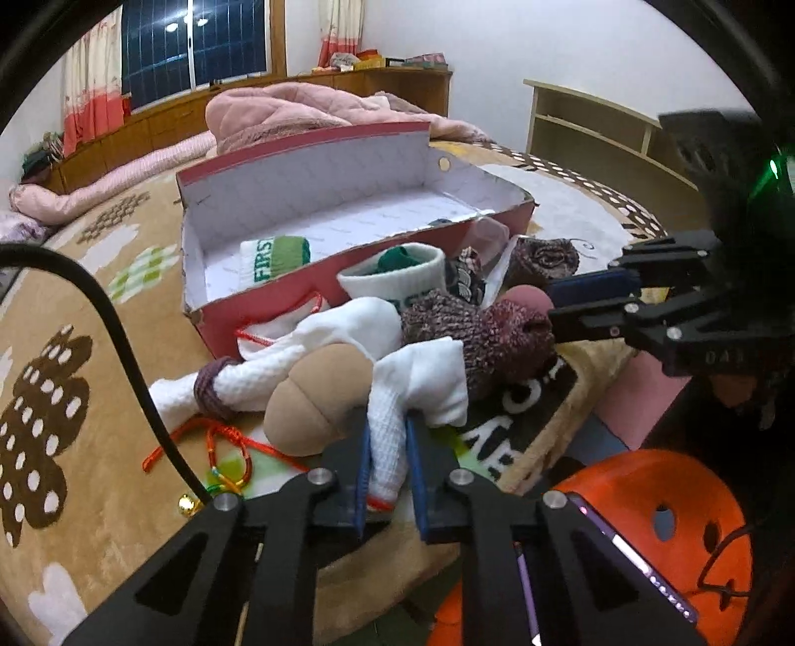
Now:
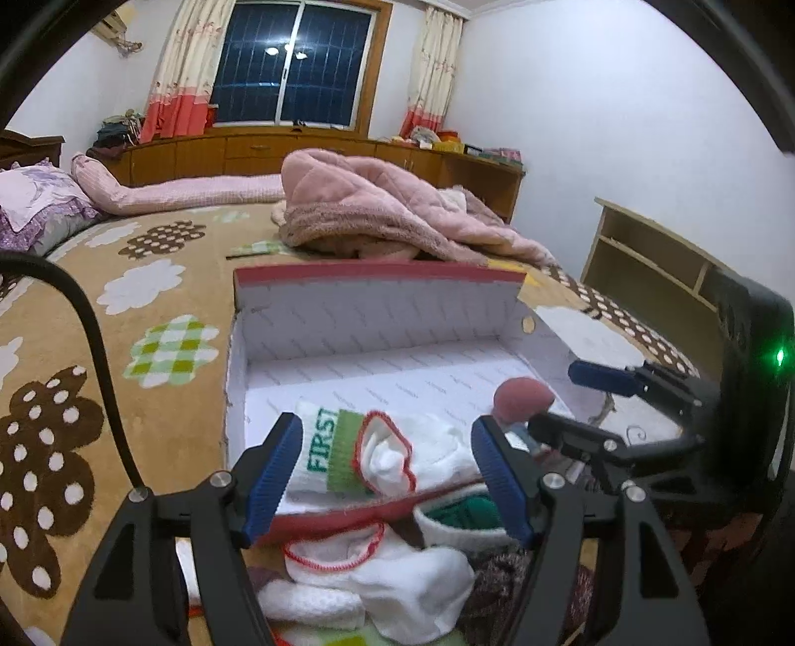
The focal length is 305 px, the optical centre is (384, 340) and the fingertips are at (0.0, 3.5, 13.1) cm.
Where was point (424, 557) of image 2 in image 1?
[353, 302]
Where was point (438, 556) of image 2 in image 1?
[365, 300]
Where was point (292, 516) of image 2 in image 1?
[236, 295]
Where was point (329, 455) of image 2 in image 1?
[270, 264]
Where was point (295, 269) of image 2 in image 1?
[225, 158]
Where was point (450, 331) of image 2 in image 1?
[374, 183]
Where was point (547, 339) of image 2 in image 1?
[464, 170]
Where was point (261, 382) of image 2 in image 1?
[216, 259]
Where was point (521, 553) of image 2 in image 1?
[440, 294]
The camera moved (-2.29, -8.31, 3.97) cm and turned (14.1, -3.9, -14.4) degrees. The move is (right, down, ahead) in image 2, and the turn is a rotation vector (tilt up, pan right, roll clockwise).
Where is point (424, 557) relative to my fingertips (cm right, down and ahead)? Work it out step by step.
Match in image 1: (353, 302)
Lens distortion: too large to triangulate
Depth ≈ 11.2 cm
Right of the camera ≈ 1.9 cm
Down from the camera ≈ 9.9 cm
From the fingertips = (right, down, depth) − fingertips = (1.9, 9.9, 11.2) − (0.0, 3.5, 13.1) = (1.9, 6.4, -1.9) cm
Between the fingers? no
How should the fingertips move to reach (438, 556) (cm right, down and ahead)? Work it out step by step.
Match in image 1: (365, 300)
Lens distortion: too large to triangulate
Depth ≈ 11.1 cm
Right of the camera ≈ 2.5 cm
Down from the camera ≈ 9.8 cm
From the fingertips = (right, down, depth) − fingertips = (2.5, 9.8, 11.1) − (0.0, 3.5, 13.1) = (2.5, 6.3, -2.0) cm
Between the fingers? no
